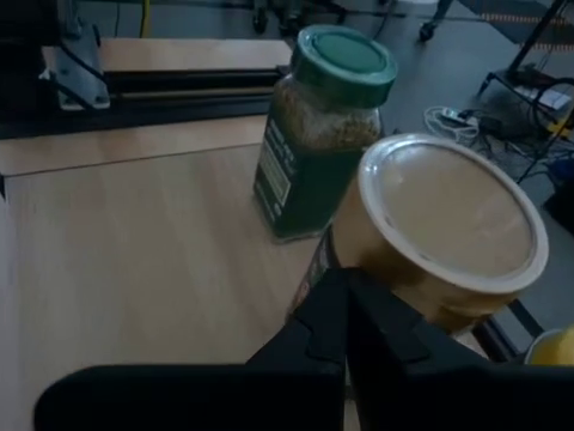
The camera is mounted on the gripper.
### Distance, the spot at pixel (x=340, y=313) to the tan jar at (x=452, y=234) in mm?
About 55 millimetres.

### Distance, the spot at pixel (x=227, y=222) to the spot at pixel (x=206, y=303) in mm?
About 53 millimetres.

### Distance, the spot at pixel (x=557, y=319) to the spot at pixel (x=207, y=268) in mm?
About 1643 millimetres.

